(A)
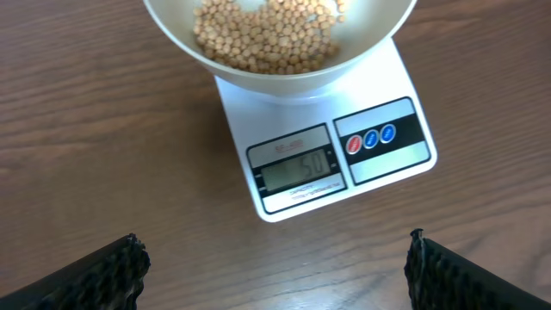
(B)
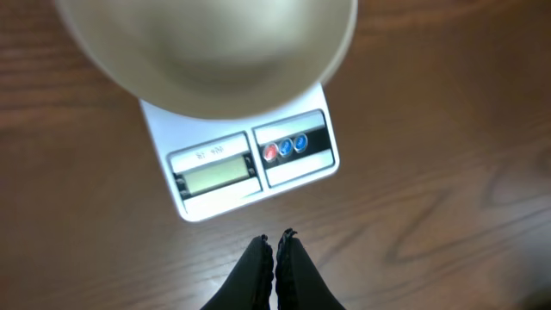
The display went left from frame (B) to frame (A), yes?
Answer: No
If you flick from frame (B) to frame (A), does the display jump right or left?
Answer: Right
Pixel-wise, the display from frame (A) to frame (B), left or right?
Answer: Left
